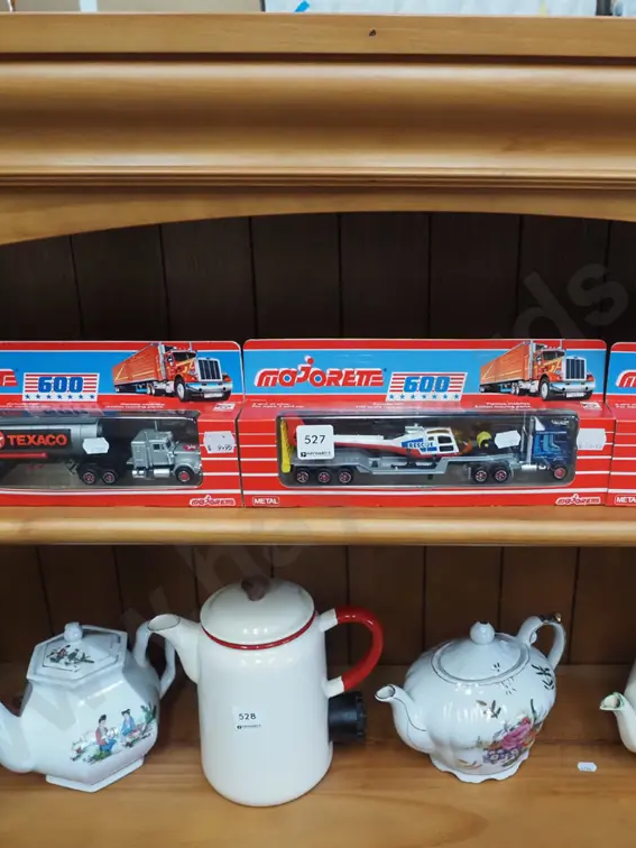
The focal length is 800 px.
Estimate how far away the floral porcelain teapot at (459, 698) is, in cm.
76.2
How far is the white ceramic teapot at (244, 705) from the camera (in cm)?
69.6
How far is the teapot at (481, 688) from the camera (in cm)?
76.2
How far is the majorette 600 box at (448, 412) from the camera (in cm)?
54.1
